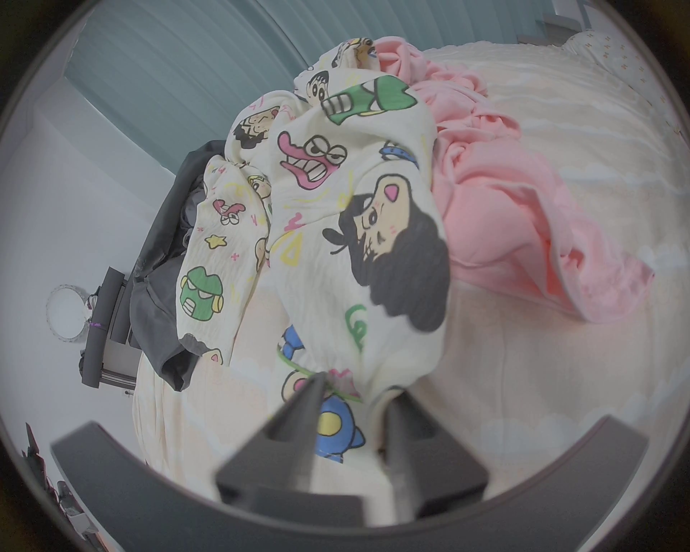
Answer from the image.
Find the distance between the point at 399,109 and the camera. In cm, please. Somewhere near 7 cm.
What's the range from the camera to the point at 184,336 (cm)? The camera is 14 cm from the point at 184,336.
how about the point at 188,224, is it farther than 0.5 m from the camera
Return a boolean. false
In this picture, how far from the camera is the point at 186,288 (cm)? 14 cm, roughly.
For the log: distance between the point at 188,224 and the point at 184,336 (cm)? About 15 cm.
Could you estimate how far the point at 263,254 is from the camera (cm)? Somewhere near 17 cm.
